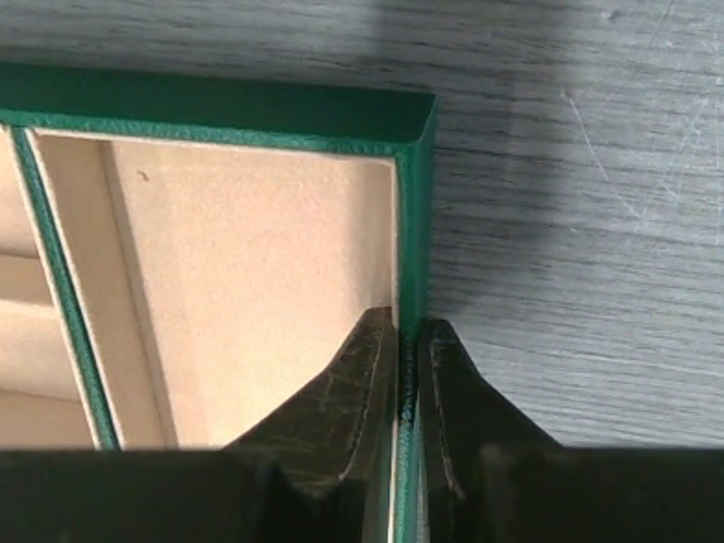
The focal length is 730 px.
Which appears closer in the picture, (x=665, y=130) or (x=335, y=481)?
(x=335, y=481)

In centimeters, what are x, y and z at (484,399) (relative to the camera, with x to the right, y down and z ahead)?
(1.7, 1.7, 9.7)

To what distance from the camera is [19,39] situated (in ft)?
0.464

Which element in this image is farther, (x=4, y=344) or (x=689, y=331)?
(x=4, y=344)

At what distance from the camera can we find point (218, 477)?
0.125 feet

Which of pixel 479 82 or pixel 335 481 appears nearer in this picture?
pixel 335 481

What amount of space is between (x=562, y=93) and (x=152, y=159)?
3.12 inches

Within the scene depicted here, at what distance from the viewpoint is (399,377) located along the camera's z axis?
0.137 m

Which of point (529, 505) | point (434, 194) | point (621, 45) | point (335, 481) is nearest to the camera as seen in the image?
point (529, 505)

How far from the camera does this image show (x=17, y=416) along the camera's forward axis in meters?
0.182

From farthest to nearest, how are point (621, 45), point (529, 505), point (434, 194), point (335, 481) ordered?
point (434, 194) → point (621, 45) → point (335, 481) → point (529, 505)

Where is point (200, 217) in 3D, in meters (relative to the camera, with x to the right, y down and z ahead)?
(-0.032, -0.011, 0.149)

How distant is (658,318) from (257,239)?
0.083 metres

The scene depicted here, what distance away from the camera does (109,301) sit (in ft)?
0.512

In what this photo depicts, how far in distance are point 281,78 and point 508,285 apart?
0.060 meters

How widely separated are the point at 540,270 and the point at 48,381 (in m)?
0.122

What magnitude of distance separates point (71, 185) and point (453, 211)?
2.85 inches

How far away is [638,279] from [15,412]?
0.487 feet

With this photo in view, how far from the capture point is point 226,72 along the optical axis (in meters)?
0.135

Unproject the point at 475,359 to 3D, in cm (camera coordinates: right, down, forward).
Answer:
(2.5, 1.9, 15.8)

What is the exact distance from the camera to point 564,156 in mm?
129

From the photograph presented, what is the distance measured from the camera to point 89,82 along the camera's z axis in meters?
0.135

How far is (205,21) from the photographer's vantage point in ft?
0.430
